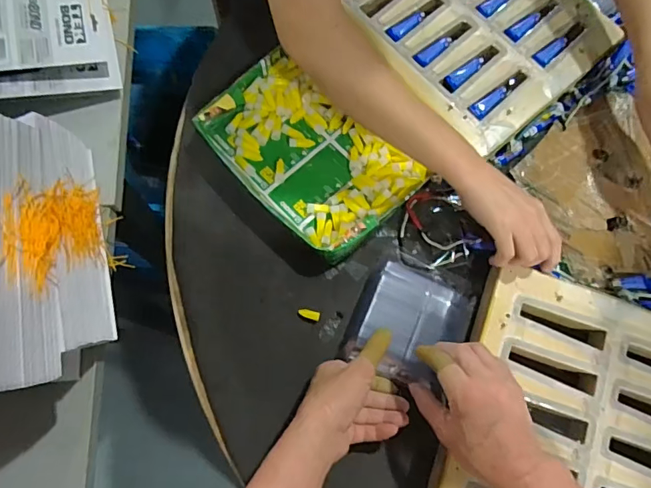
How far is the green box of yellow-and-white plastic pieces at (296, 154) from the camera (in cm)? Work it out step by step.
Opposite edges: (227, 87), (382, 221)
Physical size ~ 25.0 cm
Apparent size = sqrt((382 - 227)**2 + (221 - 87)**2) = 205 px
Focal length ~ 470 px
Distance = focal length * physical size / apparent size = 470 * 25.0 / 205 = 57.3 cm
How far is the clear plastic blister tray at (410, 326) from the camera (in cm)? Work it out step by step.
Opposite edges: (362, 289), (466, 338)
Physical size ~ 12.6 cm
Apparent size = sqrt((466 - 362)**2 + (338 - 289)**2) = 115 px
Distance = focal length * physical size / apparent size = 470 * 12.6 / 115 = 51.5 cm
